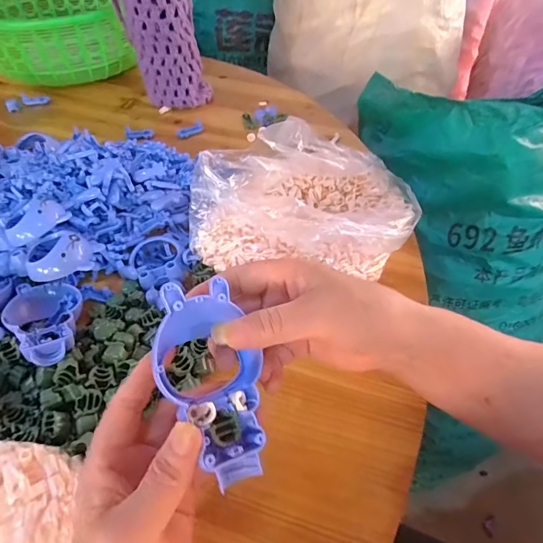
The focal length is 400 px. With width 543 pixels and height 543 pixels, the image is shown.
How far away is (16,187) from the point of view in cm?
46.2

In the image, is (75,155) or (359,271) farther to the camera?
(75,155)

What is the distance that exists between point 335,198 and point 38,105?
54.6cm

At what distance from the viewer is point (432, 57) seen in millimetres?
840

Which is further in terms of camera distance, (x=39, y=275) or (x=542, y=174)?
(x=542, y=174)

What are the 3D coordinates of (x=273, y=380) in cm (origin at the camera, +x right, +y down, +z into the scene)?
(0.1, 6.4, 23.7)

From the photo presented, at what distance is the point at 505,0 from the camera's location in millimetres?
1058

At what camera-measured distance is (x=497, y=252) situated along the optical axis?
1.781 feet

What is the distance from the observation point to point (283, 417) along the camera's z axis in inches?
12.32

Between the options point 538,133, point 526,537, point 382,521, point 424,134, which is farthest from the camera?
point 526,537

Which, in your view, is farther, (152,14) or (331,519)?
(152,14)

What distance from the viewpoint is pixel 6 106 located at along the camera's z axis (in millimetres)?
647

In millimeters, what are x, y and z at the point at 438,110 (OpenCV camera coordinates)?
(205, -198, 490)

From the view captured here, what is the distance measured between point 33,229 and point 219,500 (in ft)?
1.00

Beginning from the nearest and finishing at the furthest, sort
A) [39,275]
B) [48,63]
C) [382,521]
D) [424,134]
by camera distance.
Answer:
[382,521] → [39,275] → [424,134] → [48,63]

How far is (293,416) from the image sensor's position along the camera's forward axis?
31.4 centimetres

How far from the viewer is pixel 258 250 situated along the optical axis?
0.38m

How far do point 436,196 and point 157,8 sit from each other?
0.46 m

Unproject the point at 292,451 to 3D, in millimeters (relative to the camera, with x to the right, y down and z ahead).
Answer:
(16, 134, 297)

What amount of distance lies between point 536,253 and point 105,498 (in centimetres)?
59.7

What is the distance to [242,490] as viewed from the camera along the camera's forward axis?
0.916ft

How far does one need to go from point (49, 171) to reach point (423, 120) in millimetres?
459

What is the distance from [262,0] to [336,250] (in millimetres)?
1018
